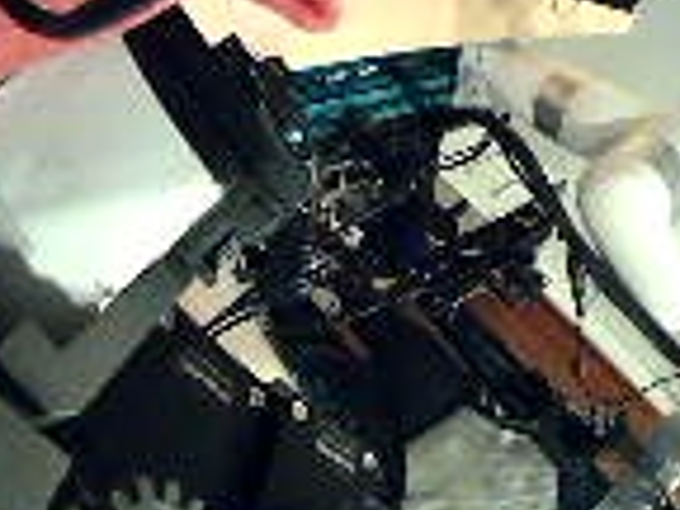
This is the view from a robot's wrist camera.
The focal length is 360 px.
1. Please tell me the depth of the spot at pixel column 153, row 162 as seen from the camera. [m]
0.293 meters
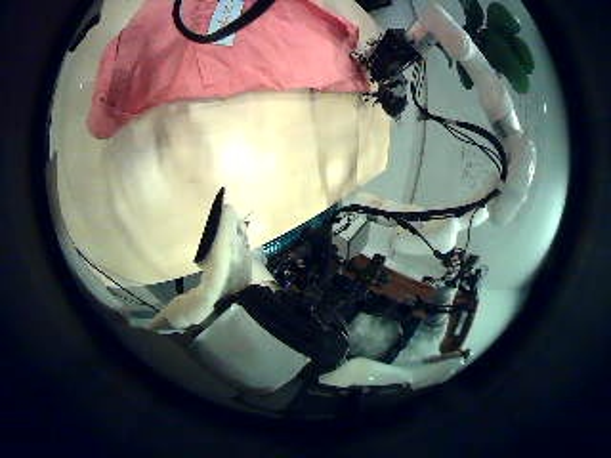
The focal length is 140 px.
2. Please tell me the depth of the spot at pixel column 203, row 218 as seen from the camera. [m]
0.198 meters
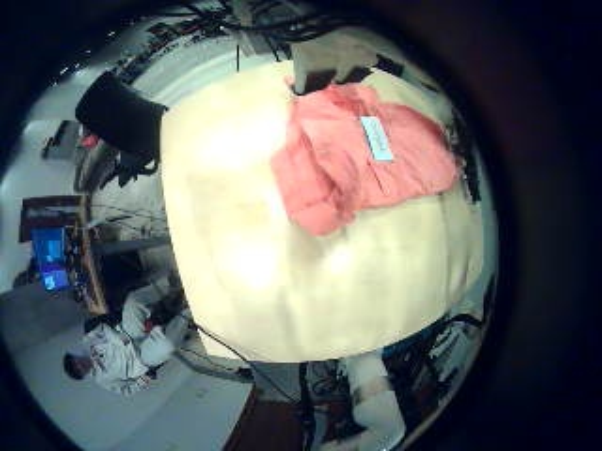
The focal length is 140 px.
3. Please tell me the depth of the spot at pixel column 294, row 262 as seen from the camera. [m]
0.240 meters
